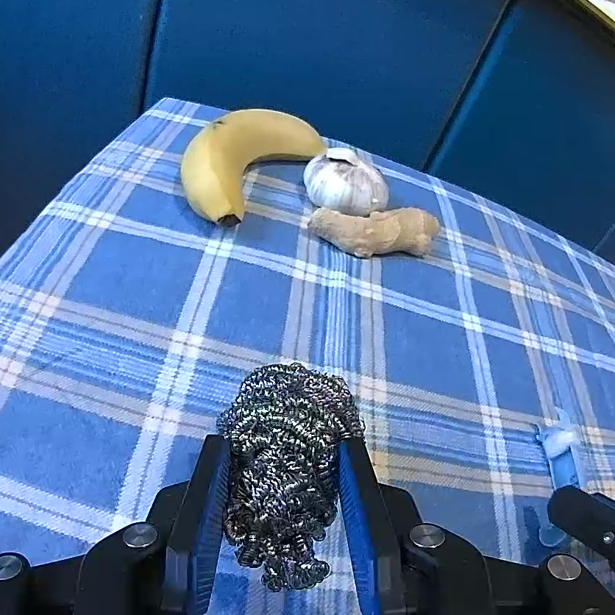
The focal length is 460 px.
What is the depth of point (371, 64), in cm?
44.9
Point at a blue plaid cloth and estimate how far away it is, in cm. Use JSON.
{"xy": [71, 394], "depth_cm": 15.8}
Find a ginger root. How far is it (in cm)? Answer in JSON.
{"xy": [407, 228], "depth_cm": 26.5}
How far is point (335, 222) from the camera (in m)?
0.25
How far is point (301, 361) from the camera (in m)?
0.20
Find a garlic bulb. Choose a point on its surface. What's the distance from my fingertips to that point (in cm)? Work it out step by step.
Where the fingertips would meet: at (287, 449), depth: about 13.1 cm
Garlic bulb: at (341, 182), depth: about 26.6 cm
Forward = object depth - fingertip depth = 26.6 - 13.1 = 13.5 cm
Right of the fingertips: about 3.3 cm
Down from the fingertips: about -12.6 cm
Total distance = sqrt(forward^2 + right^2 + down^2) = sqrt(13.5^2 + 3.3^2 + (-12.6)^2) = 18.8 cm
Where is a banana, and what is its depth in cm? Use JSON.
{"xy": [215, 162], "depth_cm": 23.4}
